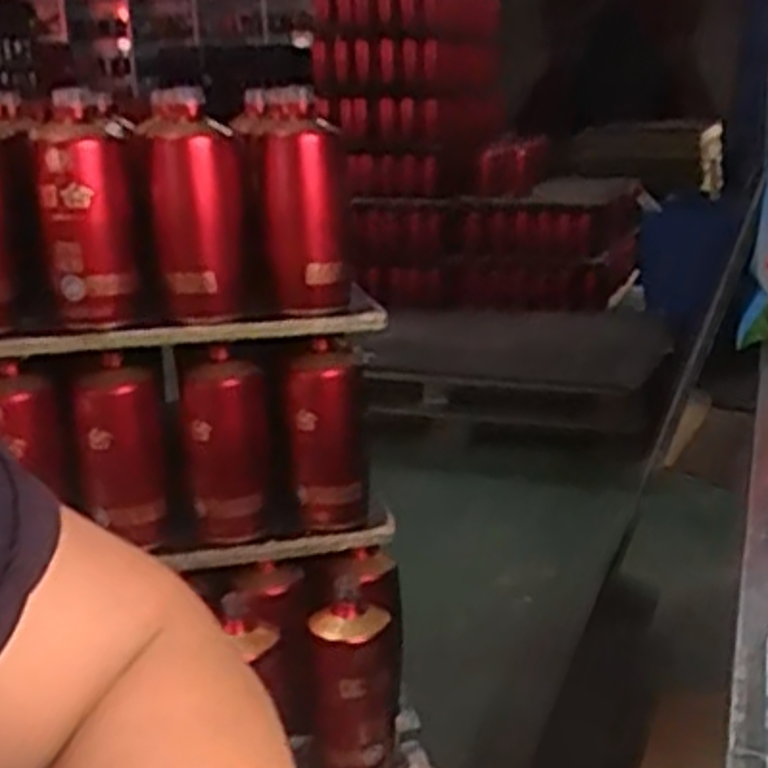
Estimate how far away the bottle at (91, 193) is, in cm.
101.5
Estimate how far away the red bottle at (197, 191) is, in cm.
104.8
